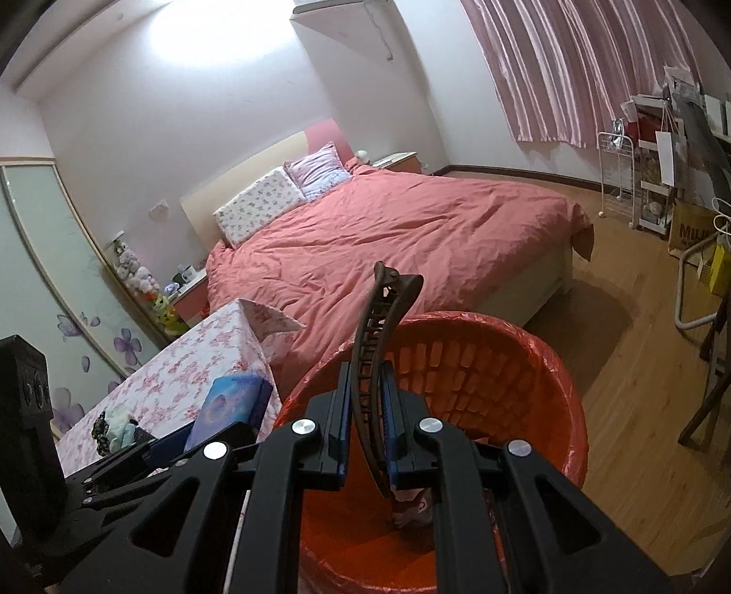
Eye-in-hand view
Q1. Depth estimate for the spot at pixel (145, 294), please.
(A) 6 feet
(B) 3 feet
A1. A

Q2. How far does the camera sit from the spot at pixel (265, 210)?
(A) 3 feet
(B) 6 feet
(C) 1 foot
(D) 2 feet
A2. B

Q3. Tell me the distance between the camera and the spot at pixel (527, 156).
(A) 6 feet
(B) 4 feet
A3. A

Q4. How much more remote from the camera is the spot at pixel (306, 174) than the spot at pixel (254, 245)?
(A) 1 foot
(B) 2 feet
A4. A

Q5. The spot at pixel (494, 374) — depth? No need to be exact.
A5. 1 foot

Q6. Estimate depth: the spot at pixel (410, 84).
(A) 16 feet
(B) 8 feet
(C) 32 feet
(D) 4 feet
A6. B

Q7. Tell me the distance between the spot at pixel (410, 84) and the spot at pixel (306, 174).
(A) 5 feet
(B) 9 feet
(C) 3 feet
(D) 18 feet
A7. A

